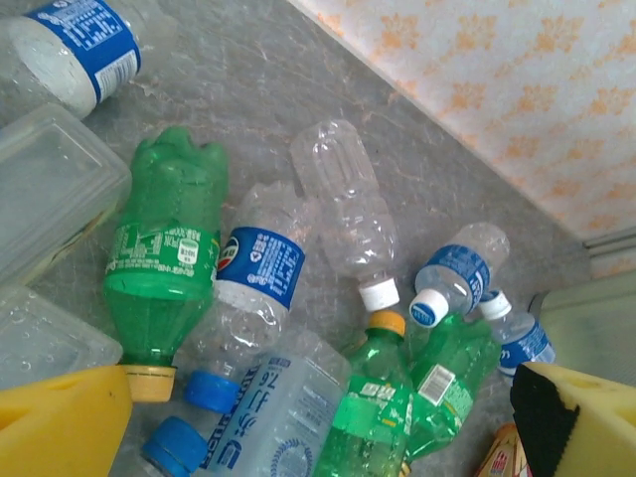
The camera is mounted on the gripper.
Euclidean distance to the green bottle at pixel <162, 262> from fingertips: 14.0 centimetres
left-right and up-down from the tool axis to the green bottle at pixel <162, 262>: left: 8.2 centimetres; down: 2.9 centimetres
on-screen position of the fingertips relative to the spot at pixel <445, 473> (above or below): above
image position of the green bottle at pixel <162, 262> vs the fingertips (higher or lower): higher
